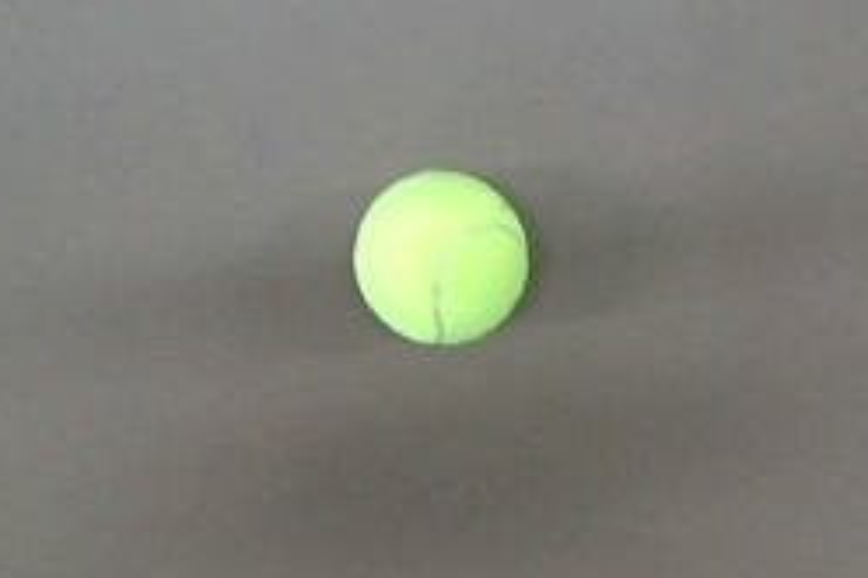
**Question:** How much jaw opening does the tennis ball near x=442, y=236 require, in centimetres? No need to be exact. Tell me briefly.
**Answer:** Edge to edge, the tennis ball near x=442, y=236 spans 6 centimetres.

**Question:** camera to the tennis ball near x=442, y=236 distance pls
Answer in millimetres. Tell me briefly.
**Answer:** In this image, the depth of the tennis ball near x=442, y=236 is roughly 497 millimetres.

